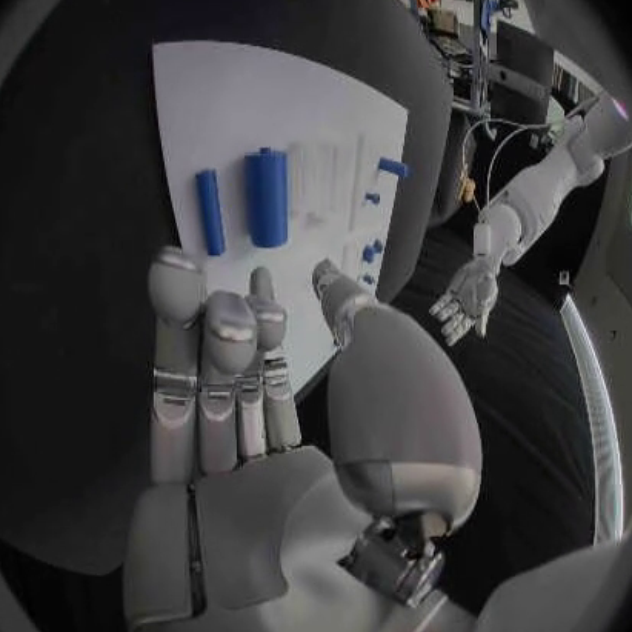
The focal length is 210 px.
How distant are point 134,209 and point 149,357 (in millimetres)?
97

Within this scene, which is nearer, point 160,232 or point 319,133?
point 160,232

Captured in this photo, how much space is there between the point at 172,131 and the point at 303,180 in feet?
0.402

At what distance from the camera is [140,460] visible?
15.2 centimetres

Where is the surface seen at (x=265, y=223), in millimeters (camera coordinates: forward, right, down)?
(148, -38, -57)

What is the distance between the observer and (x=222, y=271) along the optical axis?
0.164 metres

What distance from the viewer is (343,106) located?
184 mm

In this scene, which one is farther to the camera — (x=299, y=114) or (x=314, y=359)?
(x=314, y=359)

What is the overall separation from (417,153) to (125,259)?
526 millimetres

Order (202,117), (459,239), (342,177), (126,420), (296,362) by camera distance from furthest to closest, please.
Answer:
(459,239), (296,362), (342,177), (126,420), (202,117)

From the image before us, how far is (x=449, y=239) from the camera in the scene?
8.043 feet

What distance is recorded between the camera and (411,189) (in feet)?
1.423

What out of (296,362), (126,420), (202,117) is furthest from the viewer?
(296,362)

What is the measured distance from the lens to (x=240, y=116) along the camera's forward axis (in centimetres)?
12.0

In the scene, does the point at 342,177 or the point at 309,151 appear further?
the point at 342,177

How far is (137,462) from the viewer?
0.488ft

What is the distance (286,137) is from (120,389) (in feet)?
0.750

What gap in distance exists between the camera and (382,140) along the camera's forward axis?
10.16 inches

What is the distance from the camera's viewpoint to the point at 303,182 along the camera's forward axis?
0.614 feet

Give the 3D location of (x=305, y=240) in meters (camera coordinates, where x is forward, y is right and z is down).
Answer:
(0.227, -0.011, -0.068)

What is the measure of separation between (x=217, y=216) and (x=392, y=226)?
1.317ft

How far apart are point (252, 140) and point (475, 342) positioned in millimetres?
1596

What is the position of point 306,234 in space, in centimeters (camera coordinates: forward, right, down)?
(22.4, -1.0, -7.3)
